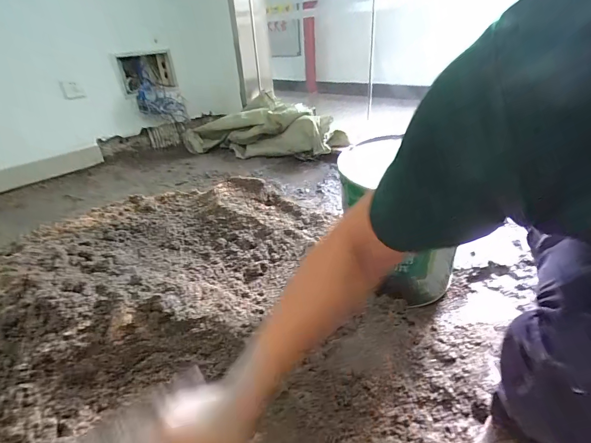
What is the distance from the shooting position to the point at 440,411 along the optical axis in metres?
0.547

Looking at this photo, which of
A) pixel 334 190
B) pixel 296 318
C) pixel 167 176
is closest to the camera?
pixel 296 318

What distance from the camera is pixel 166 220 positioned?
1028 mm

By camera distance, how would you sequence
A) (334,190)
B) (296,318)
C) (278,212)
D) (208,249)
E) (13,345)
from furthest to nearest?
1. (334,190)
2. (278,212)
3. (208,249)
4. (13,345)
5. (296,318)

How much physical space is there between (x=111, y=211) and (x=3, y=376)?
623mm

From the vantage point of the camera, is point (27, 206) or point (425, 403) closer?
point (425, 403)

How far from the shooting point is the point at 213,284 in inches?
30.23

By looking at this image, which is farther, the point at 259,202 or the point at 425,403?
the point at 259,202

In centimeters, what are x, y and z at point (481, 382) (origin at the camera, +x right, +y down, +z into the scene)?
(33.6, 29.1, 58.1)

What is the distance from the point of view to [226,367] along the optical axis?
0.582m

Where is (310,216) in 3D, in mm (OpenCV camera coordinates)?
(53, -18, 1118)

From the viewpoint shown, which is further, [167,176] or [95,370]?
[167,176]

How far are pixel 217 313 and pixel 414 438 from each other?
0.388m

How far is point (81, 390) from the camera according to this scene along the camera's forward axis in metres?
0.502

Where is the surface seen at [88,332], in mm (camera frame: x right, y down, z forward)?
(-334, 180, 518)

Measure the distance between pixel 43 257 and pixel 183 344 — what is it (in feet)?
1.329

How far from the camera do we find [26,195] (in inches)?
56.57

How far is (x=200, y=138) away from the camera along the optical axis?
173.9 centimetres

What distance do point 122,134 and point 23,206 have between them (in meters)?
0.729

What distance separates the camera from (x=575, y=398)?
0.186 metres

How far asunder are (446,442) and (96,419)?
53.8 centimetres

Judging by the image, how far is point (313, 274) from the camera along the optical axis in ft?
1.339

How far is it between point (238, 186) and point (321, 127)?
69.7 centimetres
